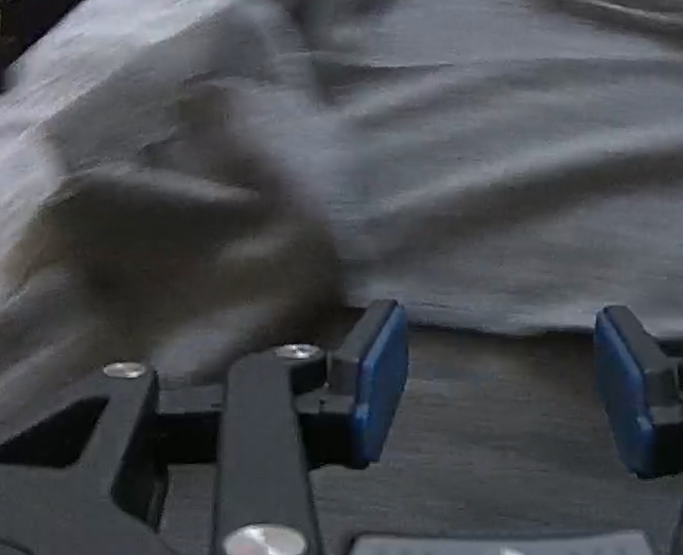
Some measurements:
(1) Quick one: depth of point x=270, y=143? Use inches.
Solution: 9.5
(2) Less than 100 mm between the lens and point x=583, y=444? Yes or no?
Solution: No
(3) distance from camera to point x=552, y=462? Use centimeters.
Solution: 17.1
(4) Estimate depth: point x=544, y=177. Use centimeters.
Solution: 21.7
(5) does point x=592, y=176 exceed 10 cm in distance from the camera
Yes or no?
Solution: Yes
